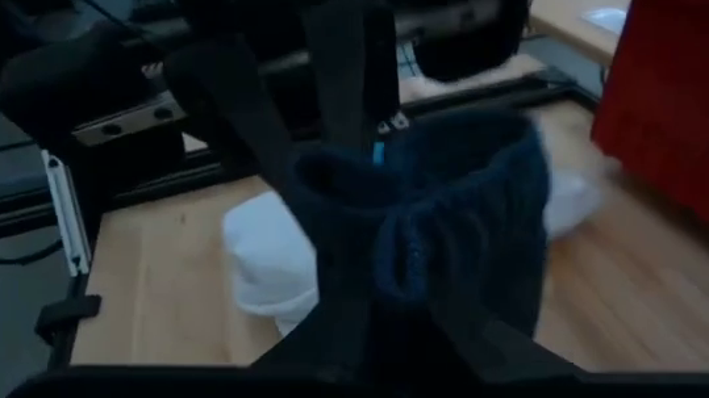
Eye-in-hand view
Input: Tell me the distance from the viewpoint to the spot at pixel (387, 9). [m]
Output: 0.135 m, roughly.
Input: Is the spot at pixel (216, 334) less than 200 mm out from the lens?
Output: No
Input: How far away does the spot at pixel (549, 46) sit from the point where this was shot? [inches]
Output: About 32.2 in from the camera.
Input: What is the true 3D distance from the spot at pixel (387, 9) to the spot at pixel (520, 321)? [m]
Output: Estimated: 0.104 m.
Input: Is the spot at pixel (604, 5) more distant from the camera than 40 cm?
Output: Yes
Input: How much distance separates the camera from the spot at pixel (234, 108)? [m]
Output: 0.128 m from the camera.
